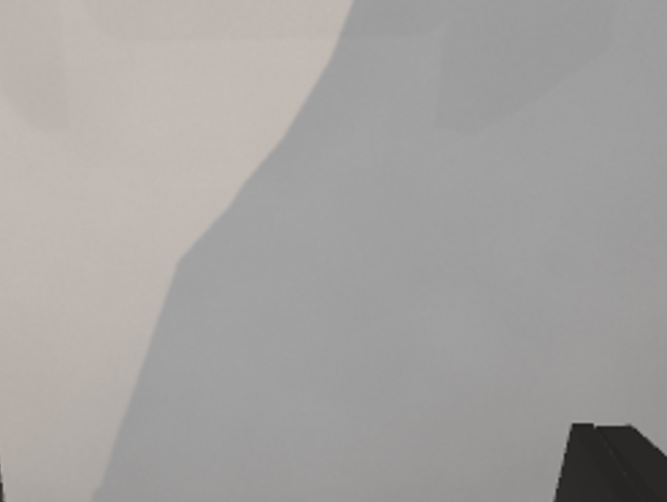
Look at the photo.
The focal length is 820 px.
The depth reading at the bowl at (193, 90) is 14.0 centimeters.
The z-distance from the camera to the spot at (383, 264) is 15.6 centimeters.
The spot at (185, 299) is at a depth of 15.5 centimeters.
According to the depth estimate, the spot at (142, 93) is 13.8 centimeters from the camera.
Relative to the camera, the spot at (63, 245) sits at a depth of 14.8 centimeters.
